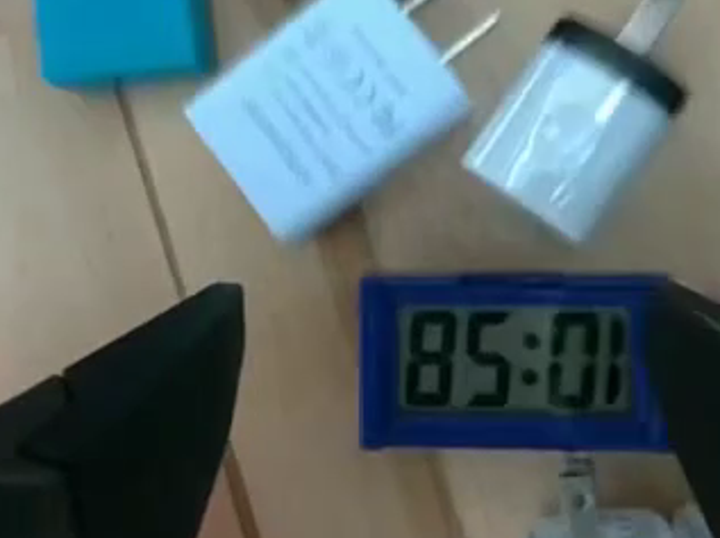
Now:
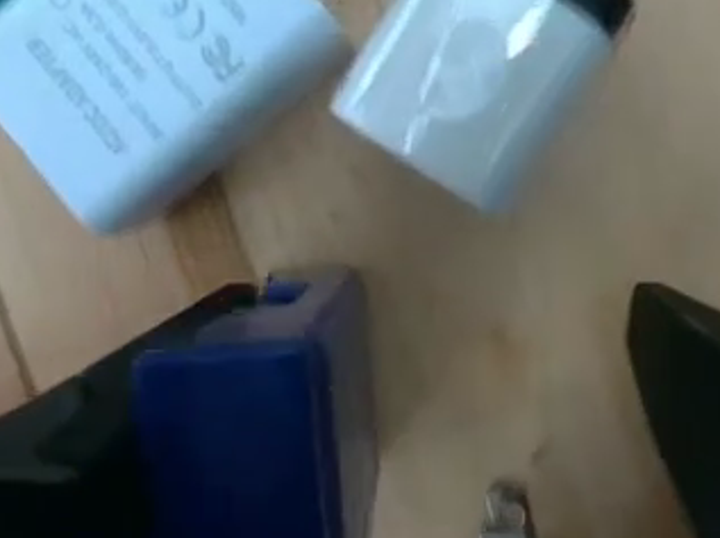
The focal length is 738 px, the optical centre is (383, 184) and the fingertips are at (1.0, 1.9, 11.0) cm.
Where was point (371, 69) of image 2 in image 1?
[494, 135]
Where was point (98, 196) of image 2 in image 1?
[290, 216]
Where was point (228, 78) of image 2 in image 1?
[390, 135]
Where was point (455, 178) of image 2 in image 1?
[552, 213]
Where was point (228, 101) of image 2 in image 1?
[389, 151]
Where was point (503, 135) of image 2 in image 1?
[587, 184]
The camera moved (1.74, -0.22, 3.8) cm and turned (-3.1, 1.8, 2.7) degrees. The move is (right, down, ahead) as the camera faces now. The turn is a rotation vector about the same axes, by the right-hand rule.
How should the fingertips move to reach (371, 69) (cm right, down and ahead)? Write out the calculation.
Same point in image 1: (494, 135)
Lens distortion: small
Corrected for the turn = (494, 135) rotated by (3.1, -1.8, -2.7) degrees = (468, 90)
Shift in x = 468 − 371 = 97 px
Pixels from centre = 468 − 383 = 85 px
Depth = (focal length × move right − pixels from centre × move ahead) / shift = (738 × 1.74 − 85 × 3.8) / 97 = (1284.12 − 323) / 97 = 961.12 / 97 = 9.9 cm
Right of the camera = (x − centre x) × depth / focal length = (371 − 383) × 9.9 / 738 = -0.2 cm
Down from the camera = (y − centre y) × depth / focal length = (69 − 184) × 9.9 / 738 = -1.5 cm
Offset = (right, down, depth) − fingertips = (-0.2, -1.5, 9.9) − (1.0, 1.9, 11.0) = (-1.2, -3.4, -1.1) cm
Between the fingers? no
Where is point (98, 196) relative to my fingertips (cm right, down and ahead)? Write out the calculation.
Same point in image 1: (290, 216)
Lens distortion: small
Corrected for the turn = (290, 216) rotated by (3.1, -1.8, -2.7) degrees = (267, 181)
Shift in x = 267 − 98 = 169 px
Pixels from centre = 267 − 383 = -116 px
Depth = (focal length × move right − pixels from centre × move ahead) / shift = (738 × 1.74 − (-116) × 3.8) / 169 = (1284.12 − (-440.8)) / 169 = 1724.92 / 169 = 10.2 cm
Right of the camera = (x − centre x) × depth / focal length = (98 − 383) × 10.2 / 738 = -3.9 cm
Down from the camera = (y − centre y) × depth / focal length = (196 − 184) × 10.2 / 738 = 0.2 cm
Offset = (right, down, depth) − fingertips = (-3.9, 0.2, 10.2) − (1.0, 1.9, 11.0) = (-4.9, -1.7, -0.8) cm
Between the fingers? no
